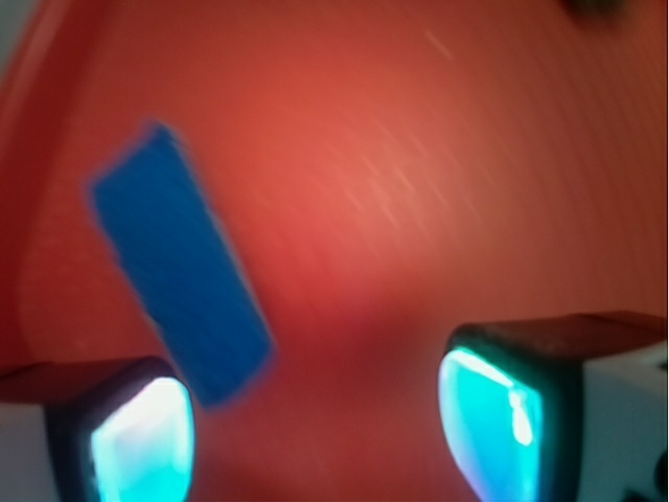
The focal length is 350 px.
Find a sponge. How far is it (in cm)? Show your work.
Position in the image: (181, 263)
Endpoints: (126, 157), (239, 389)
Apparent size = sqrt((239 - 126)^2 + (389 - 157)^2) = 258 px
Actual size ≈ 8.3 cm
Distance = focal length * actual size / apparent size = 350 * 8.3 / 258 = 11.3 cm
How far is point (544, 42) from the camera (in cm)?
10.6
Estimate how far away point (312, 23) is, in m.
0.105
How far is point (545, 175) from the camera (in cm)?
10.8
